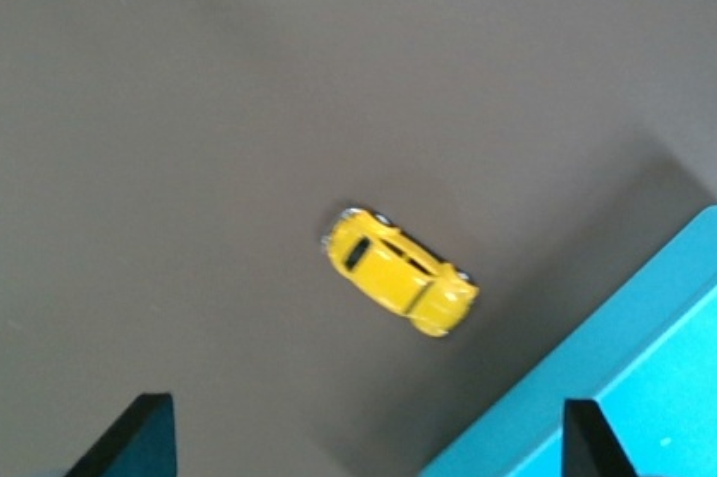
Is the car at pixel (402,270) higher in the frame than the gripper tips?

Yes.

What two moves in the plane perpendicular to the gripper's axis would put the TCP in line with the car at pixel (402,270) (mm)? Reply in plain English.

Aligning the claw with the car at pixel (402,270) in the gripper frame takes 3 mm right and 37 mm down.

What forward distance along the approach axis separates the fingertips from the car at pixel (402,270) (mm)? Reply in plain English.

Along where the gripper points, the separation between its tips and the car at pixel (402,270) is 271 mm.

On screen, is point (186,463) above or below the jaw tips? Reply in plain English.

In the image, point (186,463) is below the jaw tips.

